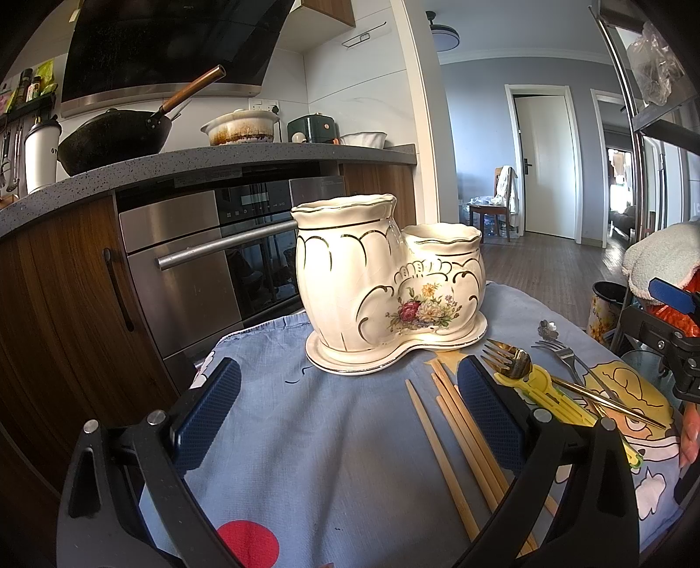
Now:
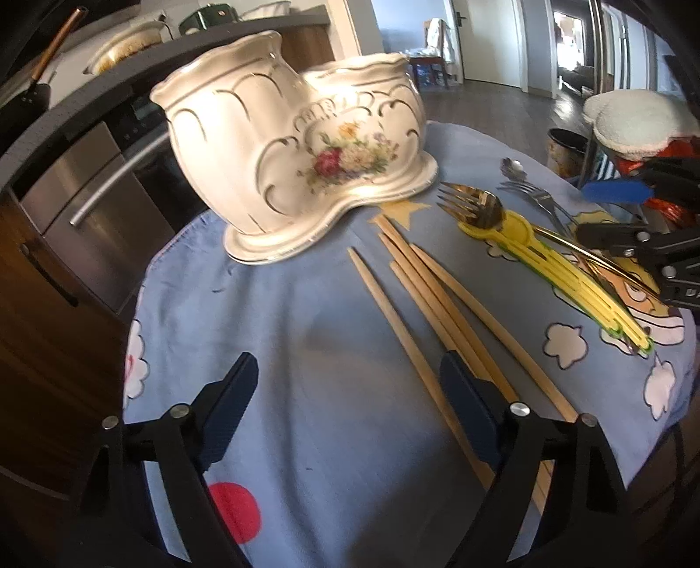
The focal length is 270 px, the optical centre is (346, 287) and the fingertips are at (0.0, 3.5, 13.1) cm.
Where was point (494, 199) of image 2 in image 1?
[526, 356]
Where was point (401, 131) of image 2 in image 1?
[465, 296]
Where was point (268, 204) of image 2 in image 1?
[359, 331]
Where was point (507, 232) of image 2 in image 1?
[531, 382]
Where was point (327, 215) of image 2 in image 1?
[396, 350]
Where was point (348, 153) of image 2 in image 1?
[424, 307]
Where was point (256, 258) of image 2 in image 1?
[330, 368]
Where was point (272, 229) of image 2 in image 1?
[353, 350]
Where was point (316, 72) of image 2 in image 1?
[414, 236]
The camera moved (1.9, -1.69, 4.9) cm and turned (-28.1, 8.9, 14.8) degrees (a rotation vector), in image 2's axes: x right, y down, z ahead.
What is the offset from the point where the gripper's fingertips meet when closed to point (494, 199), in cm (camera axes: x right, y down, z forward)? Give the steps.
Match in image 1: (526, 356)
Lens distortion: too large to triangulate
Estimated depth: about 15.5 cm
Right of the camera: about 10.0 cm
Down from the camera: about -5.9 cm
Offset = (right, down, depth) - fingertips = (10.0, -5.9, 15.5) - (0.0, 3.5, 13.1) = (10.0, -9.4, 2.4) cm
Between the fingers? no
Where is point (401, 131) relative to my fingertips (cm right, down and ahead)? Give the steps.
Match in image 1: (465, 296)
Lens distortion: too large to triangulate
Estimated depth: about 14.8 cm
Right of the camera: about 3.5 cm
Down from the camera: about -9.8 cm
Offset = (right, down, depth) - fingertips = (3.5, -9.8, 14.8) - (0.0, 3.5, 13.1) = (3.5, -13.3, 1.7) cm
Between the fingers? no
